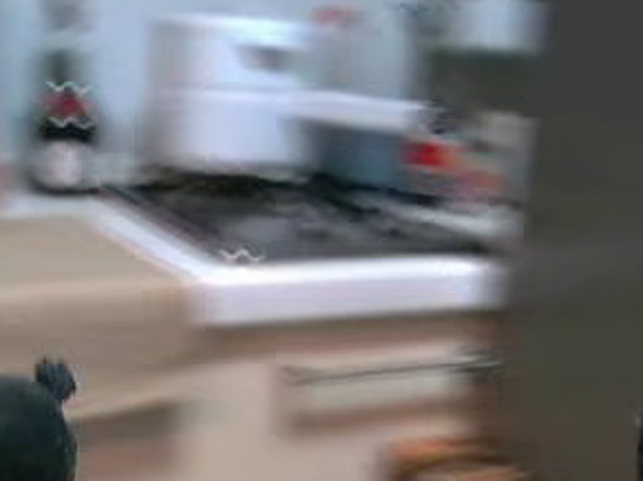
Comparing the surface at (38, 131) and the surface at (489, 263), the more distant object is the surface at (38, 131).
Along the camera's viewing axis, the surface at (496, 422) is 78.7 cm out.
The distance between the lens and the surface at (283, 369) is 73.8 cm.
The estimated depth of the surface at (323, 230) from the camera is 85.2 cm.
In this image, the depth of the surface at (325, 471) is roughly 77.8 cm.
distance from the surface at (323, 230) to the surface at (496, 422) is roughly 23.6 cm
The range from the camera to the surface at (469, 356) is 81.5 cm.
